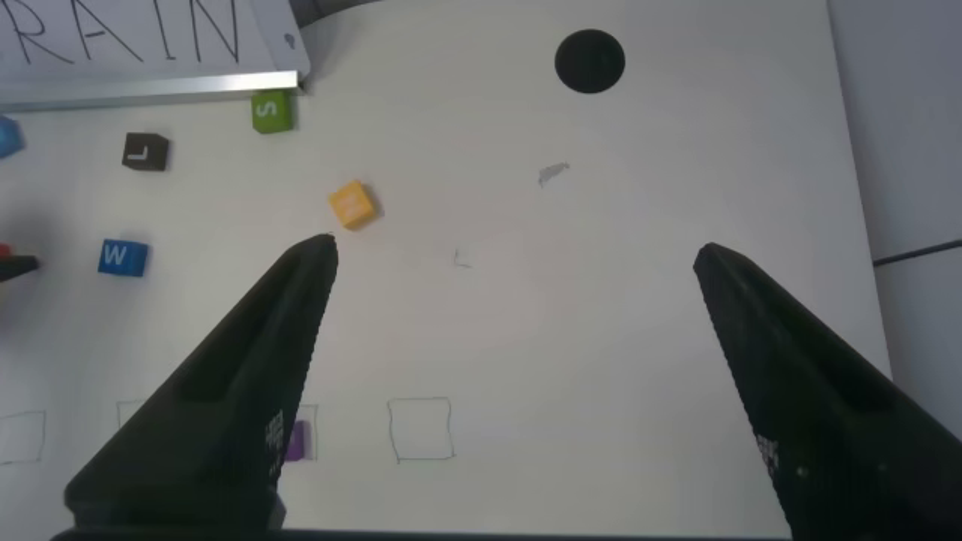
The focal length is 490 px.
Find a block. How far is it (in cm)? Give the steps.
Location: (148, 145)
Edges: (143, 171), (148, 133)
Size in the image = sqrt((148 - 143)**2 + (171 - 133)**2) = 38 px
Real size ~ 3.3 cm
Distance = focal length * real size / size in the image = 490 * 3.3 / 38 = 42.6 cm
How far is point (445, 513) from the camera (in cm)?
37.7
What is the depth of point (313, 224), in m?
0.42
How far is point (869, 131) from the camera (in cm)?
38.3
